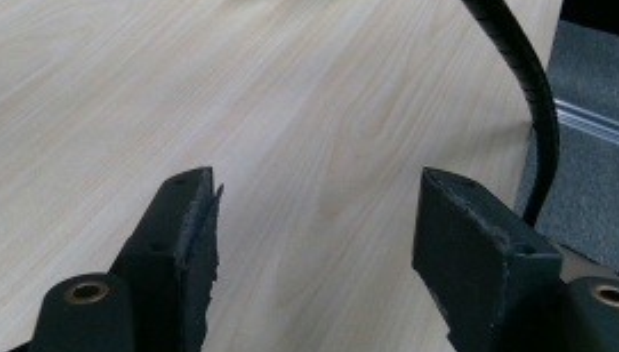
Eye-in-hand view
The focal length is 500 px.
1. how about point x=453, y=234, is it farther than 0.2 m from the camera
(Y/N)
N
